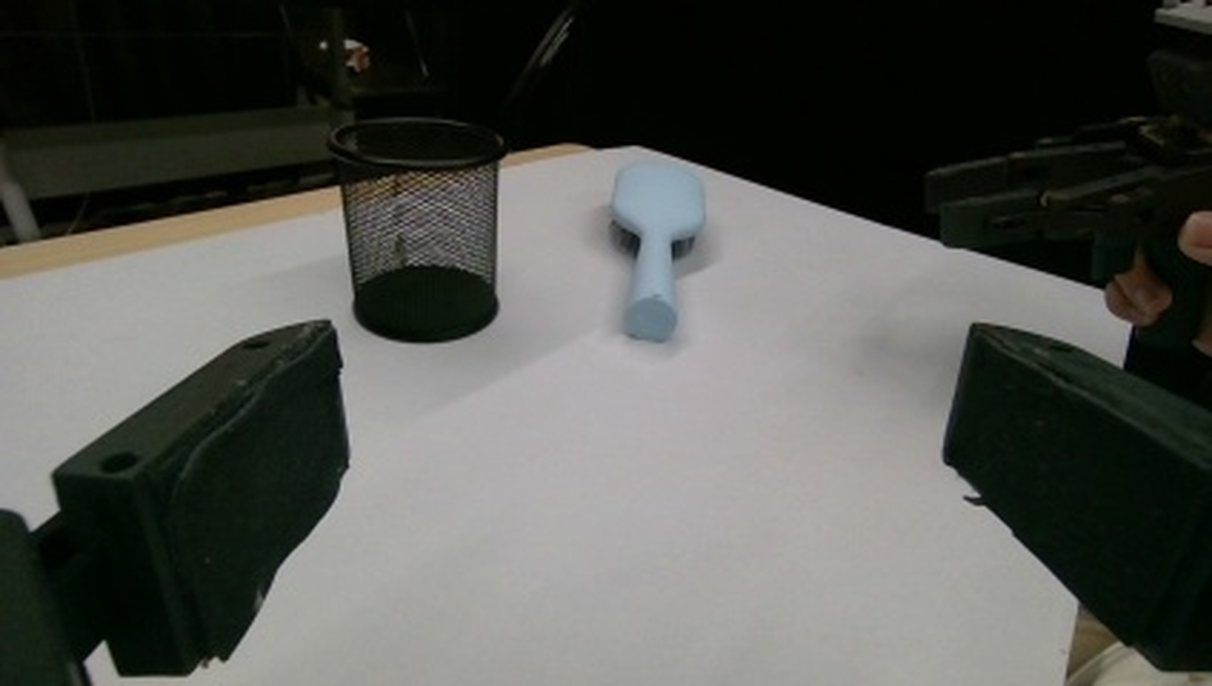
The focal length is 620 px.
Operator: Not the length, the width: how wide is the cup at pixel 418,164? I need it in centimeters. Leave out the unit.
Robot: 7.4
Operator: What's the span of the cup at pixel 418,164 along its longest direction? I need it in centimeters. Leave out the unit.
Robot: 12.6
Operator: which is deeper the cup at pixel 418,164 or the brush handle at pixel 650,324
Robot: brush handle
